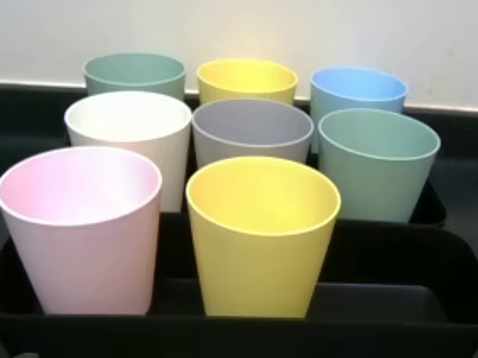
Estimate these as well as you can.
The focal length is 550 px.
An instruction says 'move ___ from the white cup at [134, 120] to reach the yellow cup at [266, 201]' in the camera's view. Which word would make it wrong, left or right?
left
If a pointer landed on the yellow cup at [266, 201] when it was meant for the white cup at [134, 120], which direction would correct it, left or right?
left
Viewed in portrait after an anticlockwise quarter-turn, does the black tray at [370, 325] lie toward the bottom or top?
top
